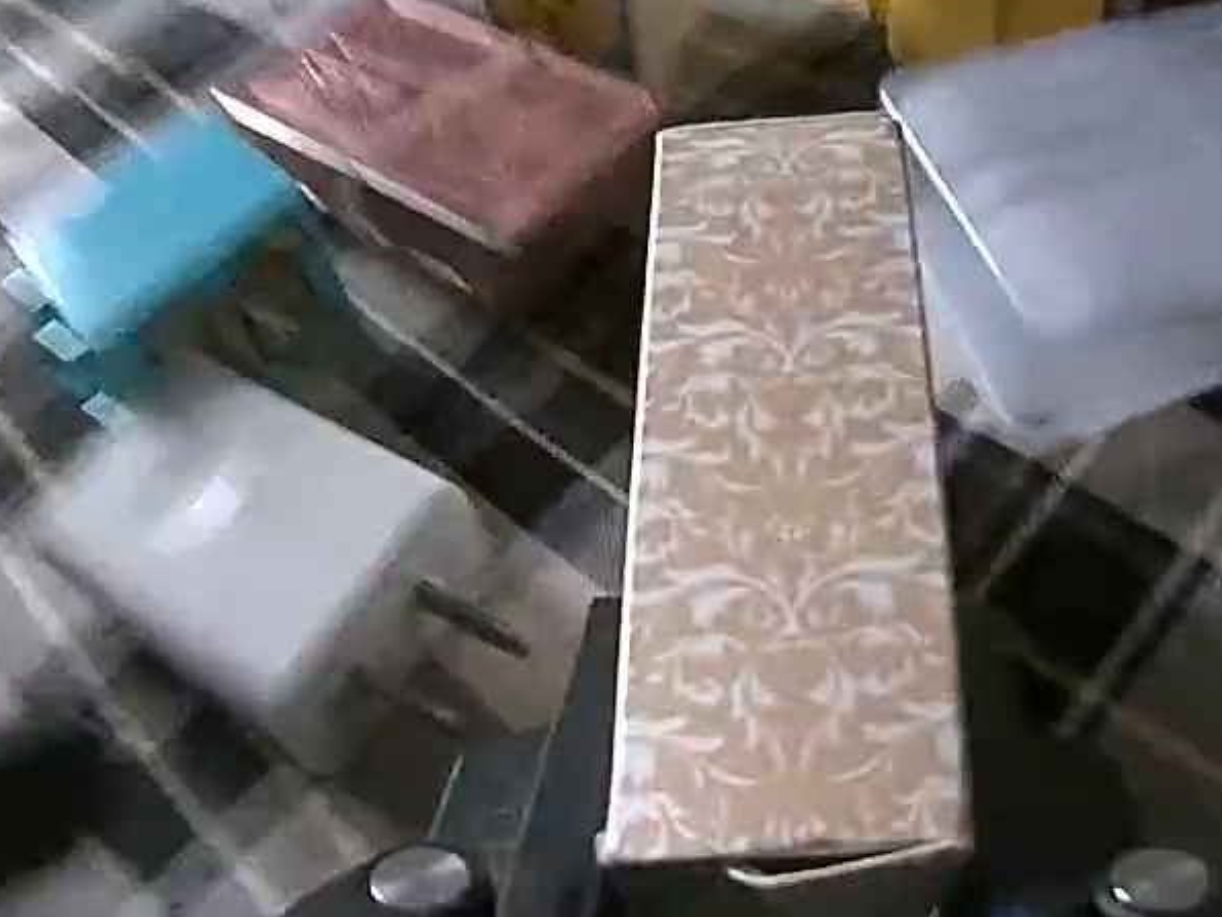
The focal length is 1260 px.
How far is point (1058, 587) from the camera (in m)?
0.15
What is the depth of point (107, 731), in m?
0.14
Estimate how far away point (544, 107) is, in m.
0.20
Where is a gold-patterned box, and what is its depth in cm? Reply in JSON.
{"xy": [788, 719], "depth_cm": 8.4}
